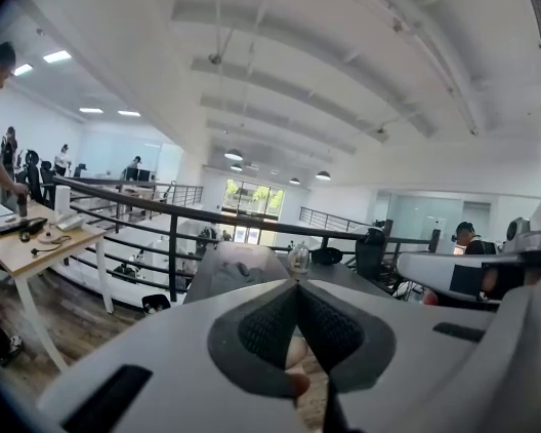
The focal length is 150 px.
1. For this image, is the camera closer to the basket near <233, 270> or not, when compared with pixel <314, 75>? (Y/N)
Y
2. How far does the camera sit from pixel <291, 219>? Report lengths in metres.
6.977 metres
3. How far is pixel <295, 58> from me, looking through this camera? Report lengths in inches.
77.8 inches
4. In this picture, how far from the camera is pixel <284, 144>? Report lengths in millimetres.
5773 millimetres
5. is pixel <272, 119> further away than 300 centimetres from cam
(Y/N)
Y
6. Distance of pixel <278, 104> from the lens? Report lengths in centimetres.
367.8 centimetres
